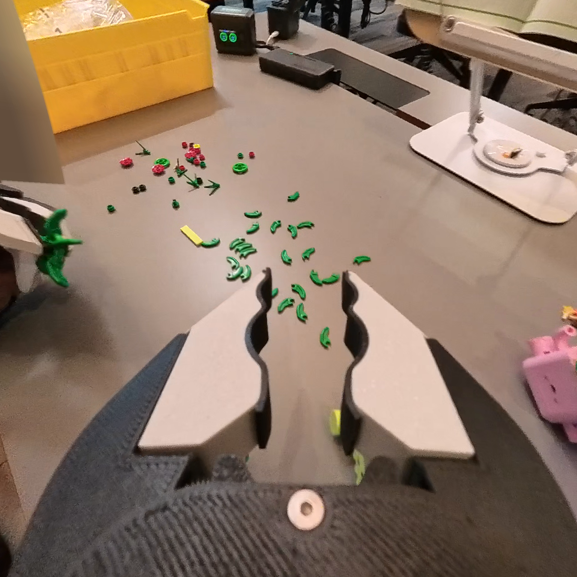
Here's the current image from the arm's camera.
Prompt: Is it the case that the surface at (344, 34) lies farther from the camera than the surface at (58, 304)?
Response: yes

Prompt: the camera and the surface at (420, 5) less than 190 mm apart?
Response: no

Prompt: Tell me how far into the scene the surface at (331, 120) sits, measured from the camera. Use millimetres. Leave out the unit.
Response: 474

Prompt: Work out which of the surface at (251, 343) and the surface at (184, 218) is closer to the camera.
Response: surface at (251, 343)

